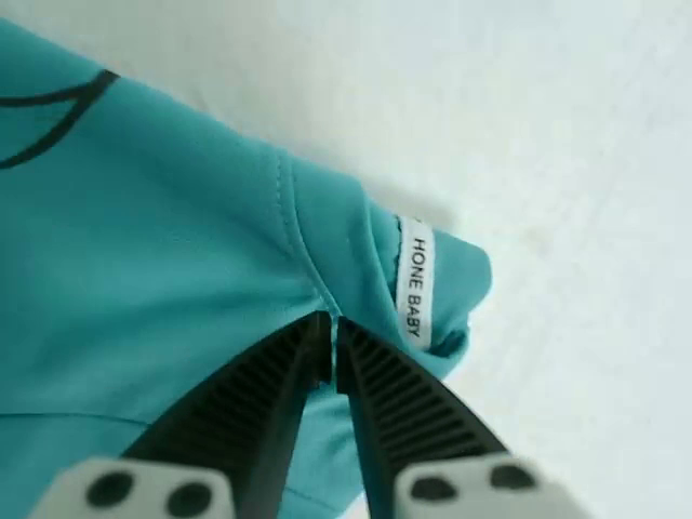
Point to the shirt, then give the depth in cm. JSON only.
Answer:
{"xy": [163, 249], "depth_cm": 14.3}

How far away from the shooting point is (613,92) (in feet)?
0.514

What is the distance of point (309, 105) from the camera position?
15.1cm

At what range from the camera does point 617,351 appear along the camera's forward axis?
180 mm

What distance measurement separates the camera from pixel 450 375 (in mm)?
177

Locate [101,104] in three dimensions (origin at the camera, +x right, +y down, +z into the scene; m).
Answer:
(-0.064, -0.040, 0.133)

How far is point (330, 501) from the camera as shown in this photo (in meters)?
0.164

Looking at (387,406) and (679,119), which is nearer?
(387,406)

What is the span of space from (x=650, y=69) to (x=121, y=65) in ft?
0.534

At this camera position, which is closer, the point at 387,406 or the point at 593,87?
the point at 387,406

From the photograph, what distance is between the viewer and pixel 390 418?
0.094 m

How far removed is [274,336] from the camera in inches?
4.74

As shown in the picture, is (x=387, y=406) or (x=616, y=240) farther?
(x=616, y=240)

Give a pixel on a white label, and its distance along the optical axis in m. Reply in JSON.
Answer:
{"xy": [413, 283], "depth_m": 0.145}

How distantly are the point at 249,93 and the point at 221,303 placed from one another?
6.4 cm

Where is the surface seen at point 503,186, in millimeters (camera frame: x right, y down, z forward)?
(54, -22, 161)

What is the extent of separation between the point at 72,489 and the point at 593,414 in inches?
7.00

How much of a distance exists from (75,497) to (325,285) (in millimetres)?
87

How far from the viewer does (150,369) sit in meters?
0.149
